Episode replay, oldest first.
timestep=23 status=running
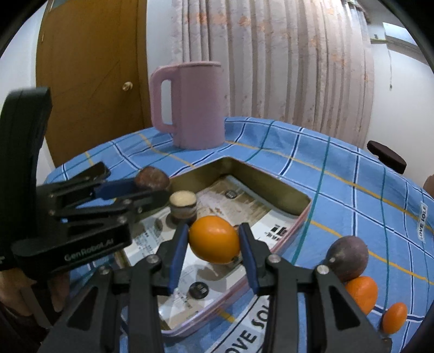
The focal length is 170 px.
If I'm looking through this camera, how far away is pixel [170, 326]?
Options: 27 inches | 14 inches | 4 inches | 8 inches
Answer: 4 inches
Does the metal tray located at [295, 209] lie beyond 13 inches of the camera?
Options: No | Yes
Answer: No
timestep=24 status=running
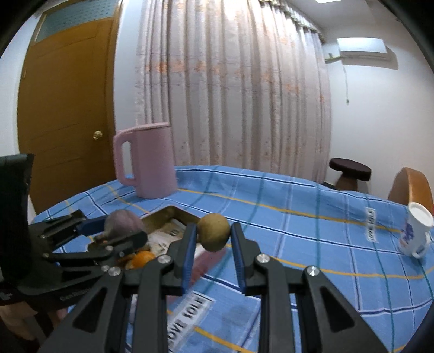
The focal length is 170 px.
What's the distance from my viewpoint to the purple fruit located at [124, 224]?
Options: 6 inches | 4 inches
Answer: 6 inches
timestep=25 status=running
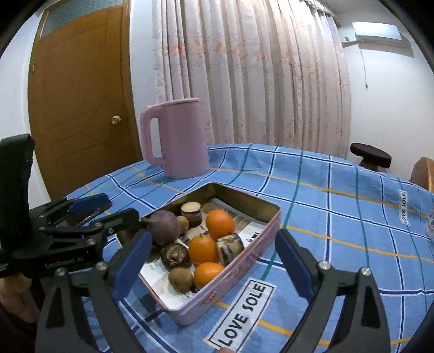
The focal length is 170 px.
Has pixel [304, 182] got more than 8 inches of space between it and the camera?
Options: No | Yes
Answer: Yes
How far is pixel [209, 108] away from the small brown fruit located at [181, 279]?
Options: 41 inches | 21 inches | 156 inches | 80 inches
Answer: 41 inches
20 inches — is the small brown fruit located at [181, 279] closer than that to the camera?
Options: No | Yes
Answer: Yes
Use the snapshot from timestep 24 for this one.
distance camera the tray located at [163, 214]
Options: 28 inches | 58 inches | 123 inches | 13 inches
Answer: 13 inches
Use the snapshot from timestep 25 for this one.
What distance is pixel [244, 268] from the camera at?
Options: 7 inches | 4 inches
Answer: 7 inches
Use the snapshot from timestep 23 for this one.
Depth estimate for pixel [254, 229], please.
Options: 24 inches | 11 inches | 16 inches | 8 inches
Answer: 8 inches
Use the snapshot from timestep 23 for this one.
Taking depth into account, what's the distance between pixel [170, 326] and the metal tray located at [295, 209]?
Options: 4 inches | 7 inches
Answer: 7 inches
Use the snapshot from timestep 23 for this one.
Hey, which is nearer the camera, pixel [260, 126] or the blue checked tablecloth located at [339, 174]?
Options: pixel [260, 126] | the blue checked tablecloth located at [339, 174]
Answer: the blue checked tablecloth located at [339, 174]
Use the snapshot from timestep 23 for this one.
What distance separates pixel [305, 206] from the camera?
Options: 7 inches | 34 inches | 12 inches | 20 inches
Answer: 7 inches
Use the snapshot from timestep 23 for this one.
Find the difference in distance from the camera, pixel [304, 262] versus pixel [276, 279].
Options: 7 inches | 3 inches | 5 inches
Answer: 3 inches
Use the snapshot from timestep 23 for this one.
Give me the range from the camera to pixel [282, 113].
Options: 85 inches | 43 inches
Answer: 43 inches
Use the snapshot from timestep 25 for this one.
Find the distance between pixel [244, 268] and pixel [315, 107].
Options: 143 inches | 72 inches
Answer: 72 inches
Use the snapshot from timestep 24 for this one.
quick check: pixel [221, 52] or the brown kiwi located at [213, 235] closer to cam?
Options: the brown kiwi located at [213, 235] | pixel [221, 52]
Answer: the brown kiwi located at [213, 235]
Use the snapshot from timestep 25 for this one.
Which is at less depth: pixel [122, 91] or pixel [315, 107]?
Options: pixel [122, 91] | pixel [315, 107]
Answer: pixel [122, 91]
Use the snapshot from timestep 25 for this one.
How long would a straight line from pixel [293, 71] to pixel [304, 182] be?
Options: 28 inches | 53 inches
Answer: 53 inches
